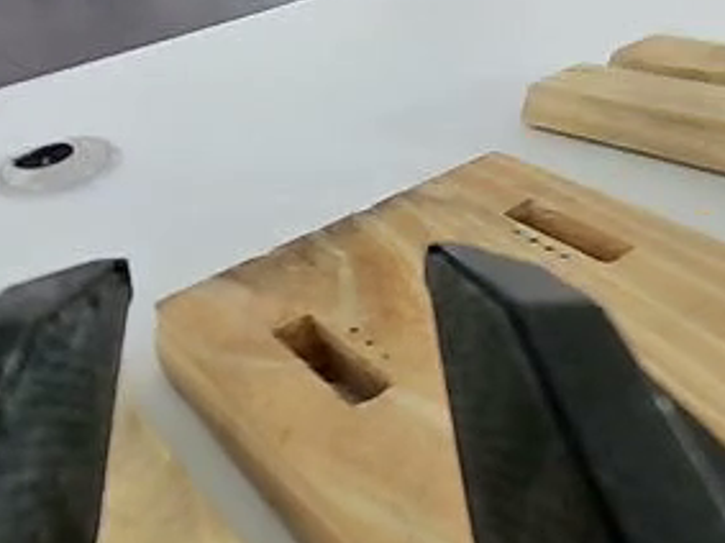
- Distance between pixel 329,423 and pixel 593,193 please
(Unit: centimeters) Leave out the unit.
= 14
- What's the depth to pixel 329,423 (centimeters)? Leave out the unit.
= 19
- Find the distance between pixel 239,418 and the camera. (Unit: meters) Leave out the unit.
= 0.19
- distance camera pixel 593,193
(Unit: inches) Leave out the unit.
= 11
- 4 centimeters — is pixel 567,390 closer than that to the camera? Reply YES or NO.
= NO
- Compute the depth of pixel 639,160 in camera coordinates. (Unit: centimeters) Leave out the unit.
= 35
